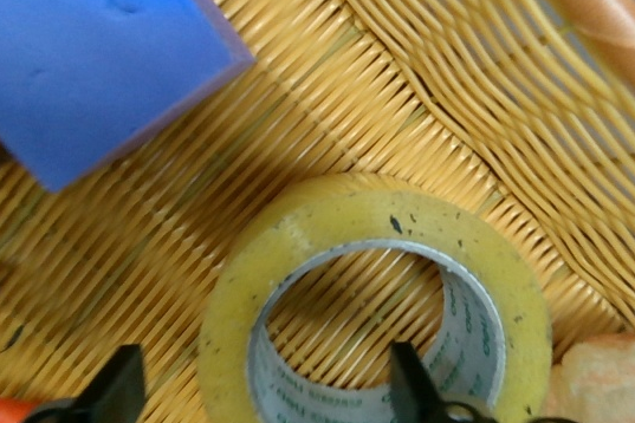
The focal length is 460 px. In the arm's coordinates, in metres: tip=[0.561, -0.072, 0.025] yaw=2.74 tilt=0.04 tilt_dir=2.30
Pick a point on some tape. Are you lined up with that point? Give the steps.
Tape: at (373, 212)
Spot straight below the gripper: (268, 353)
Offset right in the image ≈ 0.033 m
Offset up in the image ≈ 0.055 m
Image right, in the arm's axes = (cos(yaw), sin(yaw)) = (cos(2.74), sin(2.74)) = (-0.920, 0.391)
Image up, in the arm's axes = (-sin(yaw), cos(yaw)) = (-0.391, -0.920)
Move = offset right * image right + offset up * image up = 0.033 * (-0.920, 0.391) + 0.055 * (-0.391, -0.920) = (-0.052, -0.038) m
New position = tip + move = (0.561, -0.072) + (-0.052, -0.038) = (0.509, -0.110) m
Length of the move = sqrt((-0.052)^2 + (-0.038)^2) = 0.064 m
Lined up (within 0.02 m)? 0.064 >= 0.02, so no
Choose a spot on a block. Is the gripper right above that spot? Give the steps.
Block: at (60, 33)
Spot straight below the gripper: (268, 353)
Offset right in the image ≈ -0.046 m
Offset up in the image ≈ 0.104 m
Image right, in the arm's axes = (cos(yaw), sin(yaw)) = (cos(2.74), sin(2.74)) = (-0.920, 0.391)
Image up, in the arm's axes = (-sin(yaw), cos(yaw)) = (-0.391, -0.920)
Move = offset right * image right + offset up * image up = -0.046 * (-0.920, 0.391) + 0.104 * (-0.391, -0.920) = (0.002, -0.114) m
New position = tip + move = (0.561, -0.072) + (0.002, -0.114) = (0.563, -0.186) m
Length of the move = sqrt(0.002^2 + (-0.114)^2) = 0.114 m
Lined up (within 0.02 m)? 0.114 >= 0.02, so no
